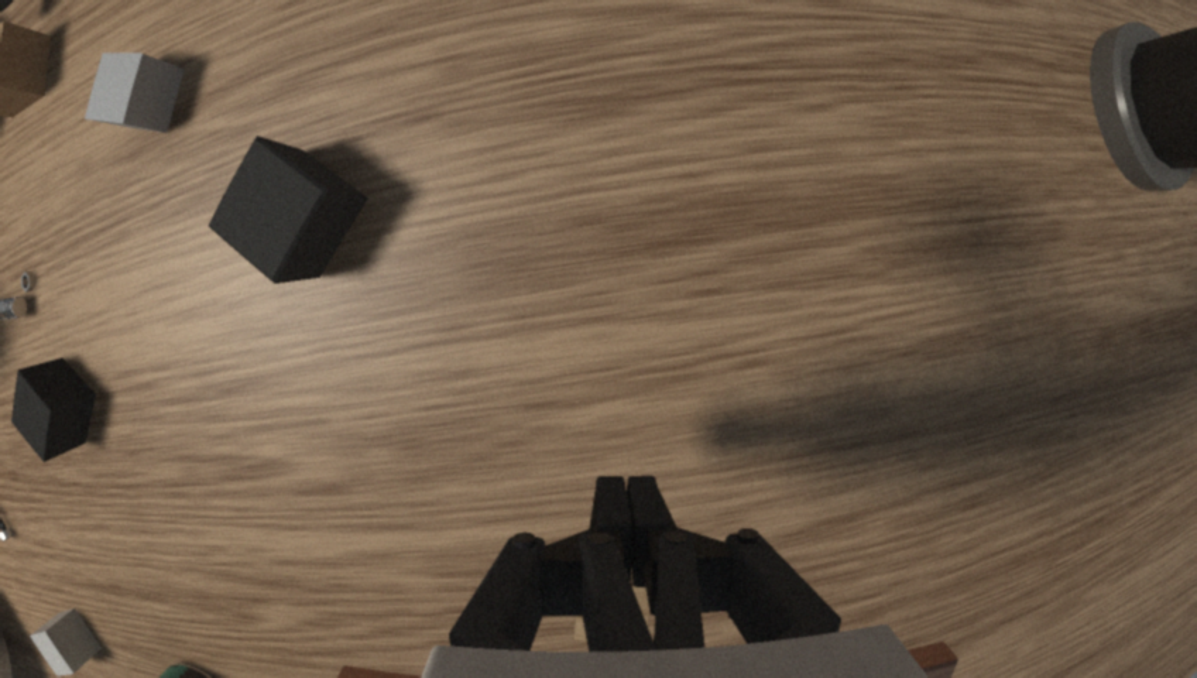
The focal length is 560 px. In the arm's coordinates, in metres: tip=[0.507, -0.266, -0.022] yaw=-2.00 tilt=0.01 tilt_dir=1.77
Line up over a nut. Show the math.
Nut: at (27, 281)
Spot straight below the gripper: (616, 433)
Gap right in the picture: about -0.317 m
Gap up in the picture: about 0.065 m
Picture right, in the arm's axes = (cos(yaw), sin(yaw)) = (cos(-2.00), sin(-2.00)) = (-0.416, -0.909)
Picture up, in the arm's axes = (-sin(yaw), cos(yaw)) = (0.909, -0.416)
Move = gap right * picture right + gap up * picture up = -0.317 * (-0.416, -0.909) + 0.065 * (0.909, -0.416) = (0.191, 0.261) m
Goal = tip + move = (0.507, -0.266) + (0.191, 0.261) = (0.698, -0.005) m
Distance to move = sqrt(0.191^2 + 0.261^2) = 0.323 m
Lined up before the move (within 0.02 m)? 0.323 >= 0.02, so no
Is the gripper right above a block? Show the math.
Block: at (134, 92)
Spot straight below the gripper: (616, 433)
Gap right in the picture: about -0.193 m
Gap up in the picture: about 0.138 m
Picture right, in the arm's axes = (cos(yaw), sin(yaw)) = (cos(-2.00), sin(-2.00)) = (-0.416, -0.909)
Picture up, in the arm's axes = (-sin(yaw), cos(yaw)) = (0.909, -0.416)
Move = gap right * picture right + gap up * picture up = -0.193 * (-0.416, -0.909) + 0.138 * (0.909, -0.416) = (0.206, 0.118) m
Goal = tip + move = (0.507, -0.266) + (0.206, 0.118) = (0.713, -0.148) m
Distance to move = sqrt(0.206^2 + 0.118^2) = 0.237 m
Lined up (within 0.02 m)? 0.237 >= 0.02, so no
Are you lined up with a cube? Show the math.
Cube: at (285, 212)
Spot straight below the gripper: (616, 433)
Gap right in the picture: about -0.106 m
Gap up in the picture: about 0.081 m
Picture right, in the arm's axes = (cos(yaw), sin(yaw)) = (cos(-2.00), sin(-2.00)) = (-0.416, -0.909)
Picture up, in the arm's axes = (-sin(yaw), cos(yaw)) = (0.909, -0.416)
Move = gap right * picture right + gap up * picture up = -0.106 * (-0.416, -0.909) + 0.081 * (0.909, -0.416) = (0.118, 0.063) m
Goal = tip + move = (0.507, -0.266) + (0.118, 0.063) = (0.625, -0.203) m
Distance to move = sqrt(0.118^2 + 0.063^2) = 0.134 m
Lined up (within 0.02 m)? 0.134 >= 0.02, so no
